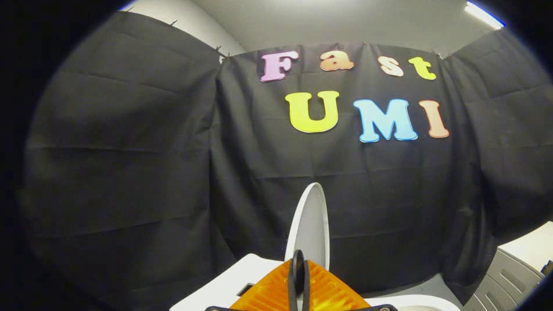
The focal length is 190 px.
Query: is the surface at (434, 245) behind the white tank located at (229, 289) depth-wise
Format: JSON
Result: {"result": true}
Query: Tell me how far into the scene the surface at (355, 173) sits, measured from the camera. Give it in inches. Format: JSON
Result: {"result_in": 37.1}
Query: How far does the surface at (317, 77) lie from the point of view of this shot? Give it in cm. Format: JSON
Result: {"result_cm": 113.0}
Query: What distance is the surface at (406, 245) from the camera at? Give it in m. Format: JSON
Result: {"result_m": 0.795}
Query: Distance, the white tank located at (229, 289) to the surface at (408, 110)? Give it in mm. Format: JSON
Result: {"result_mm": 1279}
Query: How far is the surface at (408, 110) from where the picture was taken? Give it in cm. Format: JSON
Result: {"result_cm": 92.3}
